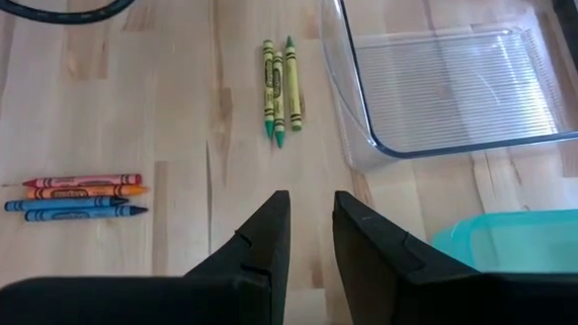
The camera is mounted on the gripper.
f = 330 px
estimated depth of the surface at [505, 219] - 27.5 centimetres
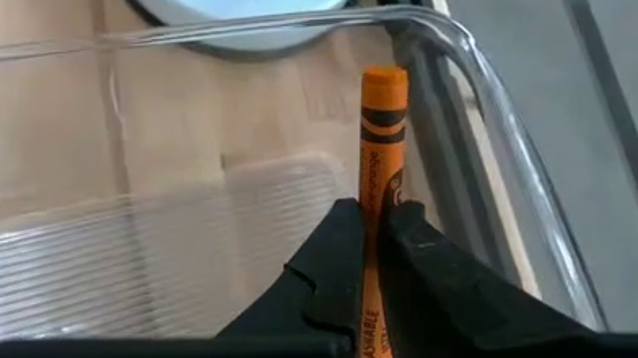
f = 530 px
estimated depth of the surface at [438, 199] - 25.2 centimetres
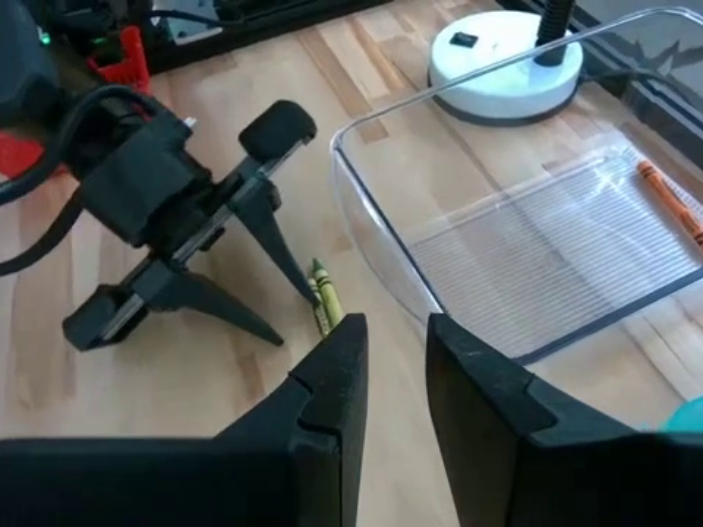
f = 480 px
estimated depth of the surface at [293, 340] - 29.5 centimetres
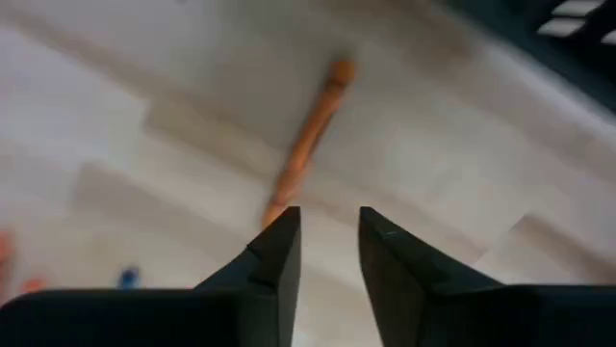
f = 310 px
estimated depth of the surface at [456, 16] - 11.8 centimetres
